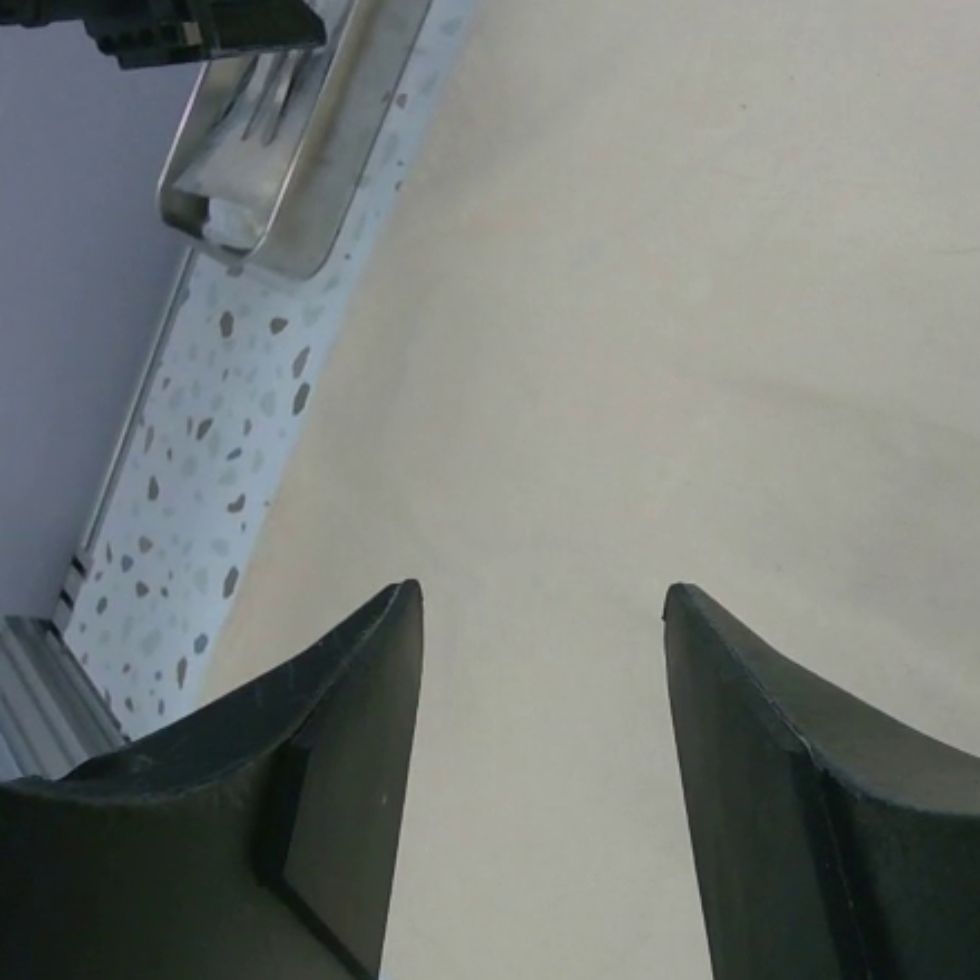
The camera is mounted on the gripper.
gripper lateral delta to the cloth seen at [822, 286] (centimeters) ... right: 10
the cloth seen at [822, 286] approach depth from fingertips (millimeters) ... 175
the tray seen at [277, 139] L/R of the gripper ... left
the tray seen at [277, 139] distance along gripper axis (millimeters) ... 397
